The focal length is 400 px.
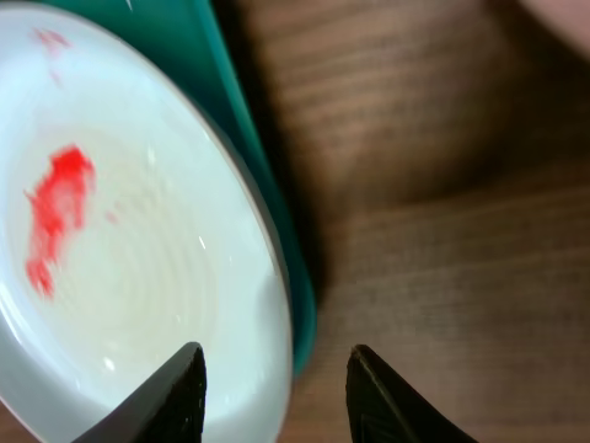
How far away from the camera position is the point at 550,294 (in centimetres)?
11.8

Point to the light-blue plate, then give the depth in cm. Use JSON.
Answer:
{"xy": [130, 246], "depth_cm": 14.5}

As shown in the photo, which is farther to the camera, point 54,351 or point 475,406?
point 54,351

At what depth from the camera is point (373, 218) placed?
0.126m

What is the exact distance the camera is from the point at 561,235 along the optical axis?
111 mm

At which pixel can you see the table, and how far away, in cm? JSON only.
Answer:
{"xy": [475, 283], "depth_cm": 12.4}

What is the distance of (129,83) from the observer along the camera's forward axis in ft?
0.403

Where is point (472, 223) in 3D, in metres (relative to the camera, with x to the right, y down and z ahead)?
(0.051, 0.000, 0.117)

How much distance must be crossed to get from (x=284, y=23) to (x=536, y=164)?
7.8 cm

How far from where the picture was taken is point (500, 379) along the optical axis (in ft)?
0.437

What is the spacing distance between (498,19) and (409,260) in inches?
2.71

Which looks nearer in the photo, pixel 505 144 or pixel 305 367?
pixel 505 144

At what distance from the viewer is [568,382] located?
0.413 feet

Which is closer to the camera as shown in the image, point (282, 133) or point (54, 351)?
point (282, 133)

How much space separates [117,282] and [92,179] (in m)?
0.042

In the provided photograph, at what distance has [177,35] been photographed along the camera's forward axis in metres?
0.122

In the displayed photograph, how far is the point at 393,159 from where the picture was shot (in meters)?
0.117

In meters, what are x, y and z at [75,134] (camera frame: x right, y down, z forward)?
(-0.079, -0.031, 0.138)

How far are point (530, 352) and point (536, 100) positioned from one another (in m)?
0.076
